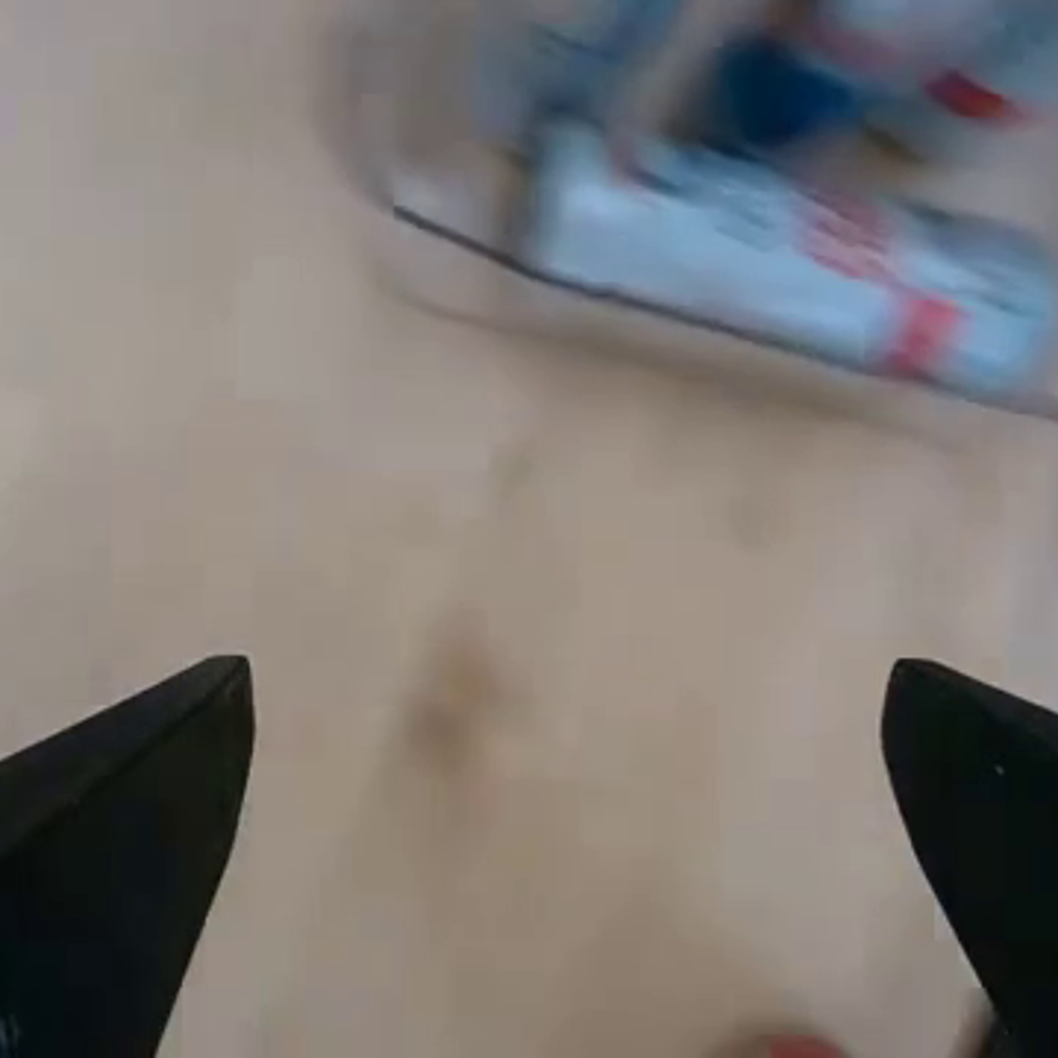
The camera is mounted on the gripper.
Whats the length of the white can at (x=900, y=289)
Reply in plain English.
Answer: Maybe 15.9 centimeters.
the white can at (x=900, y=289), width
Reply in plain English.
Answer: About 4.5 centimeters, judging by the image.
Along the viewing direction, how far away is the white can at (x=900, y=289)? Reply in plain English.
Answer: The camera is 27.6 centimeters from the white can at (x=900, y=289).
